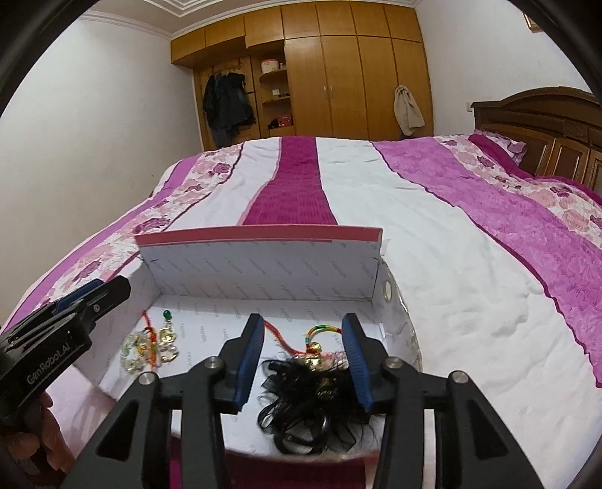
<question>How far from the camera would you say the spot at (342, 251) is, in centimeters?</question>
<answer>Estimated at 19.0 cm.</answer>
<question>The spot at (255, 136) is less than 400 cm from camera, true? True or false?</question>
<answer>True.</answer>
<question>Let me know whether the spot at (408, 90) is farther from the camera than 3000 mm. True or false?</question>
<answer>False.</answer>
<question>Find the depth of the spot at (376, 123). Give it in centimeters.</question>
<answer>I'd say 203.3 cm.</answer>
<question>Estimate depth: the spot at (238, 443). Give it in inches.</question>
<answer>Somewhere near 4.4 in.</answer>
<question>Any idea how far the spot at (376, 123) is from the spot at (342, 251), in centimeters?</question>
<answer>Around 246.3 cm, point to point.</answer>
